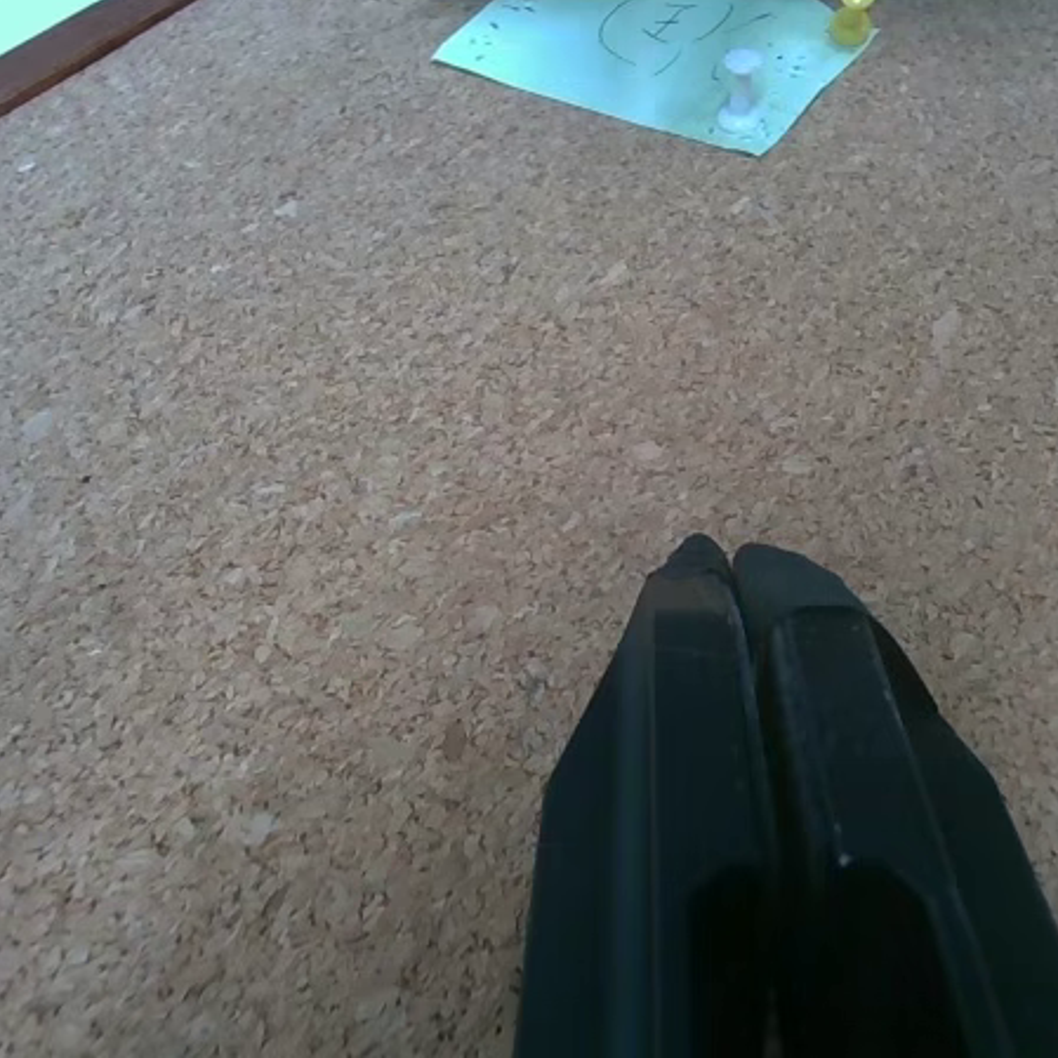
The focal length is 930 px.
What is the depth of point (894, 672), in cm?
7.6
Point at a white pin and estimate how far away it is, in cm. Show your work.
Pixel: (741, 114)
Endpoints: (738, 133), (742, 48)
Apparent size = √((742 − 738)² + (133 − 48)²) = 85 px
True size ≈ 1.5 cm
Distance = focal length × true size / apparent size = 930 × 1.5 / 85 = 16.4 cm
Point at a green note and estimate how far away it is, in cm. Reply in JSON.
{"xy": [620, 31], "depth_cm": 18.8}
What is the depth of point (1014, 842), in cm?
6.3
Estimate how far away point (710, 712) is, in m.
0.07
